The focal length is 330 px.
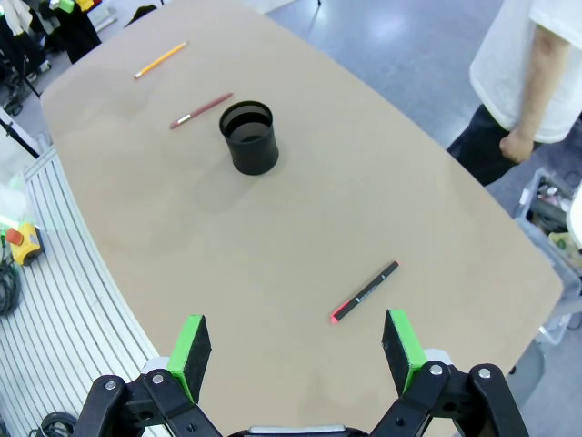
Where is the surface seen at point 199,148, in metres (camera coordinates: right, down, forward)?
(-0.169, -0.142, 0.584)

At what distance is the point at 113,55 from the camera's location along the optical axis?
710 mm

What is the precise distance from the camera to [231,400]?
1.428 feet

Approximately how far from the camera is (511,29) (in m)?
0.520

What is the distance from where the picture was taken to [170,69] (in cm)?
66.8

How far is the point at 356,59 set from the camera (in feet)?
6.318

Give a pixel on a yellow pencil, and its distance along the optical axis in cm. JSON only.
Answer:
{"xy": [161, 59], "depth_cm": 68.1}

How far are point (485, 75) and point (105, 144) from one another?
91.5cm

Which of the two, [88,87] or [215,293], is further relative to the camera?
[88,87]

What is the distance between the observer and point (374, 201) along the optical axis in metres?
0.530

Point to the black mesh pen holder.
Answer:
(249, 137)

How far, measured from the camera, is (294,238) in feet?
1.694

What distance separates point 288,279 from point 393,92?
1699 millimetres

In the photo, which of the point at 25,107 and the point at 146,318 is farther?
the point at 25,107

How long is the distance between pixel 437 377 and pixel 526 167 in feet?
6.593

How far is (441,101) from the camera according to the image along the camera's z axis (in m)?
1.779

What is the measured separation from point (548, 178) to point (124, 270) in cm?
178.2

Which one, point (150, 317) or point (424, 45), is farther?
point (424, 45)

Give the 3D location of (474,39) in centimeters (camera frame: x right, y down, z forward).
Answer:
(143.1, -145.6, 201.6)

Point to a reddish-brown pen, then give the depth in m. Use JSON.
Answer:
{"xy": [201, 109], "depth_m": 0.613}
